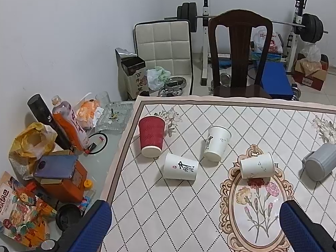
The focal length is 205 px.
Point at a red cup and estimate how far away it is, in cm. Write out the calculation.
Location: (152, 135)
Endpoints: (151, 115), (151, 158)
Size in the image = 158 − 115 = 43 px
Actual size ≈ 13.1 cm
Depth = focal length × actual size / size in the image = 205 × 13.1 / 43 = 62.5 cm
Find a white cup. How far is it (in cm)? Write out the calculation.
Location: (257, 165)
Endpoints: (257, 155), (259, 177)
Size in the image = √((259 − 257)² + (177 − 155)²) = 22 px
Actual size ≈ 5.9 cm
Depth = focal length × actual size / size in the image = 205 × 5.9 / 22 = 55.0 cm
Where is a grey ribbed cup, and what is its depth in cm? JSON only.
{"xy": [322, 161], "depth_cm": 48.9}
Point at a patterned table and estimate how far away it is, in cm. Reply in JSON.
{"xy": [193, 242], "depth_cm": 45.2}
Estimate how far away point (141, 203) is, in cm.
52.4
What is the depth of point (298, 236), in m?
0.092
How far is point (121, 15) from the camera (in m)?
1.044
